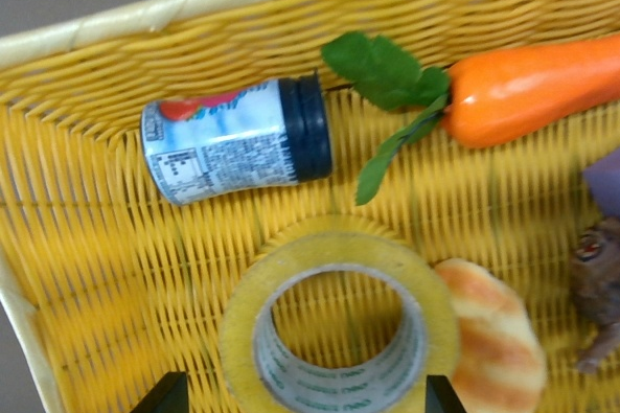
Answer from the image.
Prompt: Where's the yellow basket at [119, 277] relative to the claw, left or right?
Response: Pretty sure it's left.

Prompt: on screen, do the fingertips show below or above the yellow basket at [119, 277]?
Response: In the image, the fingertips are below the yellow basket at [119, 277].

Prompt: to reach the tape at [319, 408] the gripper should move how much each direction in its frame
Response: Move the gripper 0.2 centimeters right, 3.4 centimeters down and 4.1 centimeters forward.

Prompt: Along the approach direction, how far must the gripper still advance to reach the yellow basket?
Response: 6.2 centimeters or so.

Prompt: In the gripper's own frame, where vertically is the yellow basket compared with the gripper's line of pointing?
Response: Jog 3.0 centimeters up.

